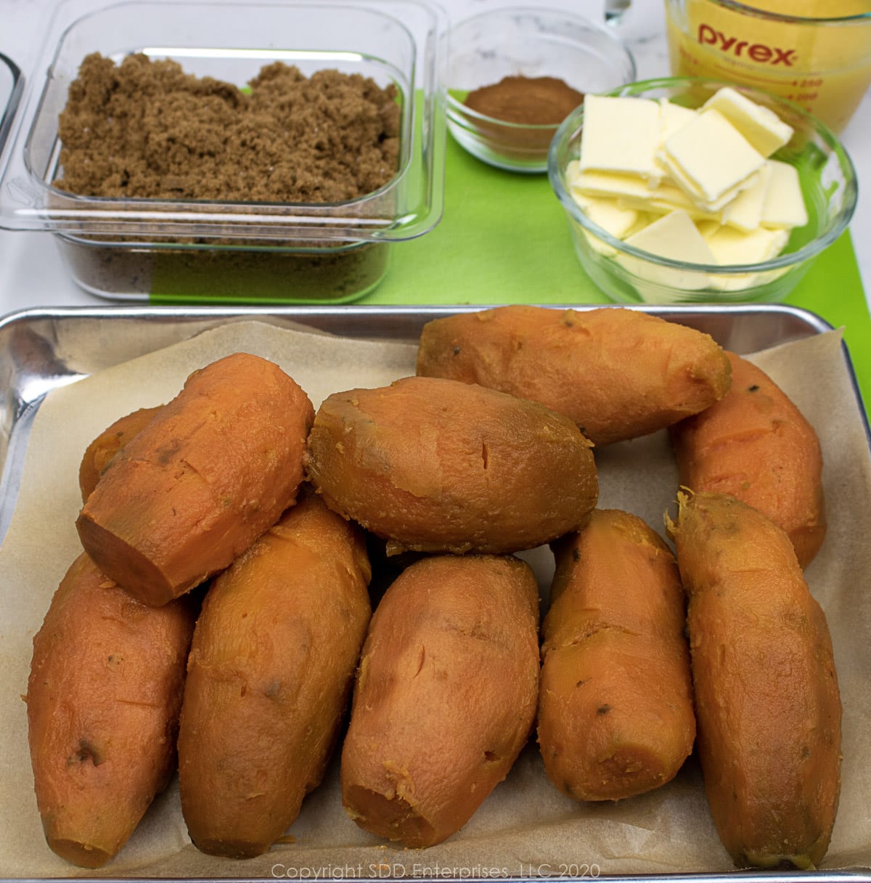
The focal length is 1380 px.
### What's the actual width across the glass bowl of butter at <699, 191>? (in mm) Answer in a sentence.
For the glass bowl of butter at <699, 191>, the width is 128 mm.

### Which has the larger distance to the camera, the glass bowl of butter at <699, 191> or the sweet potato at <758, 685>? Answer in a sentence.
Between the glass bowl of butter at <699, 191> and the sweet potato at <758, 685>, the object deeper in the scene is the glass bowl of butter.

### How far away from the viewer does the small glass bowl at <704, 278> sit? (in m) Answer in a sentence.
From the viewpoint of this photo, the small glass bowl at <704, 278> is 0.557 m away.

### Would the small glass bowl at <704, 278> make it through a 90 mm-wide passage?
no

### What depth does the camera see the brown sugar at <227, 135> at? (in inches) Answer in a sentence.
Relative to the camera, the brown sugar at <227, 135> sits at a depth of 22.8 in.

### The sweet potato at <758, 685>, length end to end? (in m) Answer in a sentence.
From one end to the other, the sweet potato at <758, 685> is roughly 0.111 m.

